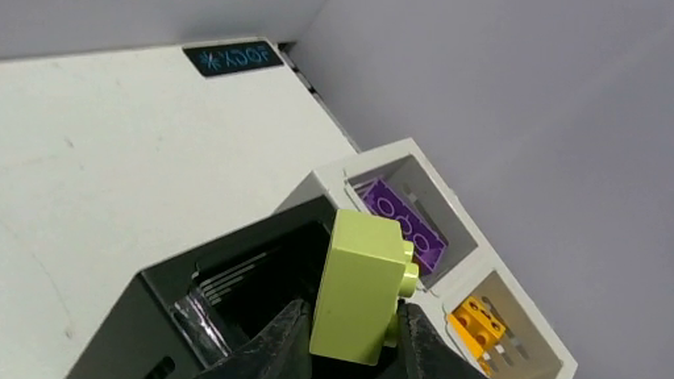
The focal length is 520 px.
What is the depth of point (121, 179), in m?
0.343
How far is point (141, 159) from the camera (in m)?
0.361
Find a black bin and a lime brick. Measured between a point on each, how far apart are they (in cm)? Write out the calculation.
Black bin: pixel (134, 330), depth ≈ 19.6 cm
Lime brick: pixel (361, 283), depth ≈ 13.1 cm
Gap in the image plane ≈ 9.1 cm
Depth gap = 19.6 - 13.1 = 6.5 cm
Distance = √(gap in the image plane² + depth gap²) = √(9.1² + 6.5²) = 11.2 cm
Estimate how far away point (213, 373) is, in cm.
9.2
